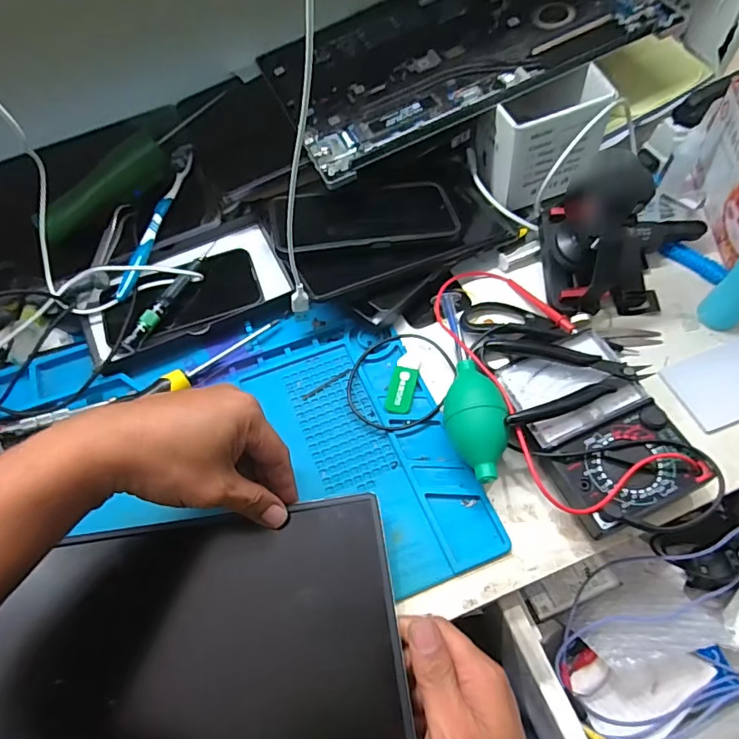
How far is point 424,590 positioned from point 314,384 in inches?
7.88

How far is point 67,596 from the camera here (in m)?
0.390

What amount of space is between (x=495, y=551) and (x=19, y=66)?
0.607 meters

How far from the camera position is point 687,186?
22.60 inches

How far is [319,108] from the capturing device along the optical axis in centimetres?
51.0

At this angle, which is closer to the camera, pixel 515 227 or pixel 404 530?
pixel 404 530

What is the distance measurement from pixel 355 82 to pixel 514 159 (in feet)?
0.576

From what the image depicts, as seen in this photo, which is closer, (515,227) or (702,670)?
(702,670)

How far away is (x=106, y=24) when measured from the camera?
0.527 meters

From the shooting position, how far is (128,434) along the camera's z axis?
10.54 inches

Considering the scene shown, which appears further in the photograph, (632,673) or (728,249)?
(728,249)

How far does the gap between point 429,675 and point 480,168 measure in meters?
0.496

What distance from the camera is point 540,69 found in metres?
0.490

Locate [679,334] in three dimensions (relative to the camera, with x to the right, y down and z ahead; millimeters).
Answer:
(284, -26, 458)

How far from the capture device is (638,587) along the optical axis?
1.359ft

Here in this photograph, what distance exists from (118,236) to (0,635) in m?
0.367

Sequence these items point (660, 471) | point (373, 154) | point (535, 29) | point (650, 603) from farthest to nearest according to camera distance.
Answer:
point (535, 29) → point (373, 154) → point (650, 603) → point (660, 471)

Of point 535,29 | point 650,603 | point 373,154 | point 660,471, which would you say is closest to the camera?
point 660,471

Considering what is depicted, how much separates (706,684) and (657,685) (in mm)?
35

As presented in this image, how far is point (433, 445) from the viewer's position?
40.2 centimetres

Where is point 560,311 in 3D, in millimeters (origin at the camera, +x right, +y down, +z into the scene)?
(177, -48, 462)

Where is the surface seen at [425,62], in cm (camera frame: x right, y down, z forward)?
(5.5, -29.6, 52.3)

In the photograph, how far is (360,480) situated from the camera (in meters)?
0.388
